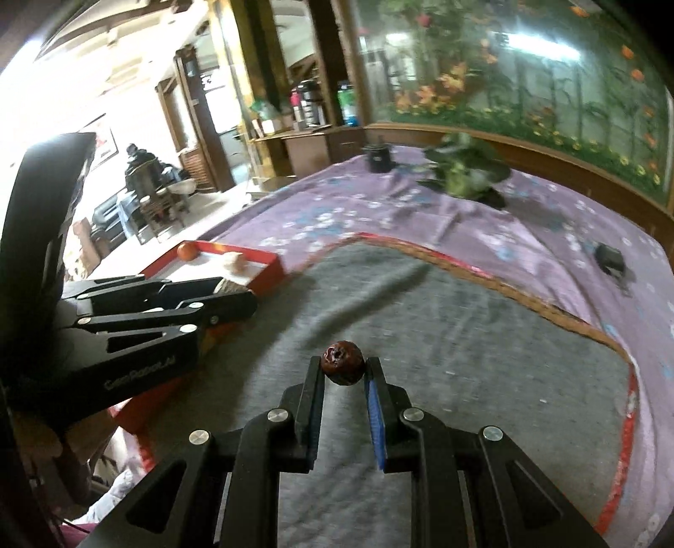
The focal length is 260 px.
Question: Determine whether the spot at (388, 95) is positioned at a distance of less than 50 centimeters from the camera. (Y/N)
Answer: N.

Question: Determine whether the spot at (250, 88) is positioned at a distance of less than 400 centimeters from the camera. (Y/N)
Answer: Y.

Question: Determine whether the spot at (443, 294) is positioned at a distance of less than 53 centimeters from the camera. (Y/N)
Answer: Y.

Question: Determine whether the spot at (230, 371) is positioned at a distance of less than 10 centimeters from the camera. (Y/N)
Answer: N.

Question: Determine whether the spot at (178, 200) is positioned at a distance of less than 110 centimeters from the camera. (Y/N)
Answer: N.

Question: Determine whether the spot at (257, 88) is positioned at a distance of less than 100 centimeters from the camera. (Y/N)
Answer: N.

